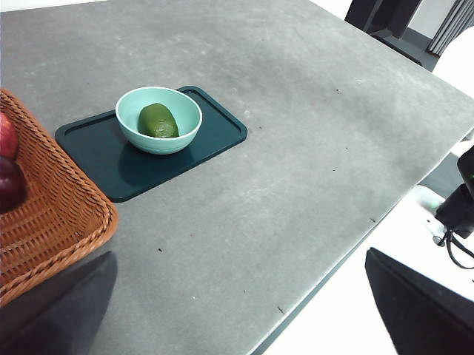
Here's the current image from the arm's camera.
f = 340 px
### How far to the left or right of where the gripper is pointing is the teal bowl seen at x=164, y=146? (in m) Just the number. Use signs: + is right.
-0.111

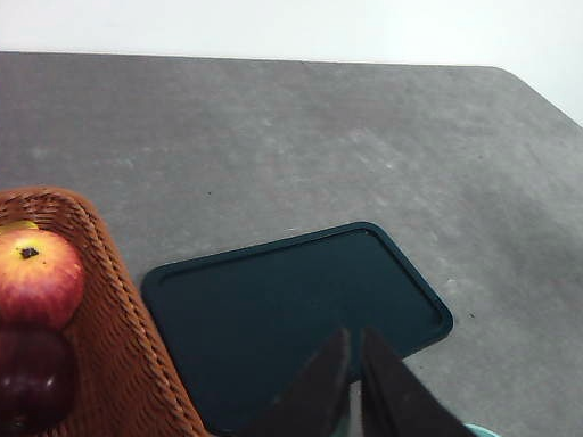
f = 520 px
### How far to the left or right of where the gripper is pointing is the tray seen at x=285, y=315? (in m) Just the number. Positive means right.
-0.065

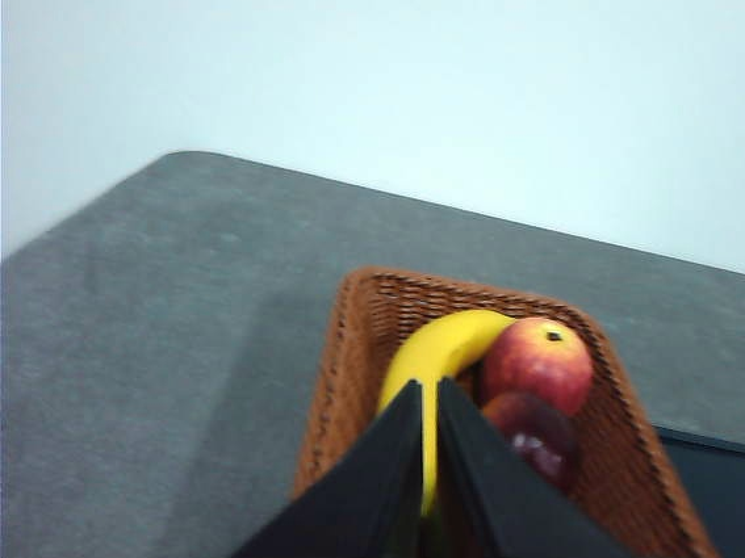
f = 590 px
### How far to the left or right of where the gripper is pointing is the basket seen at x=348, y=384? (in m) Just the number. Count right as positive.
-0.048

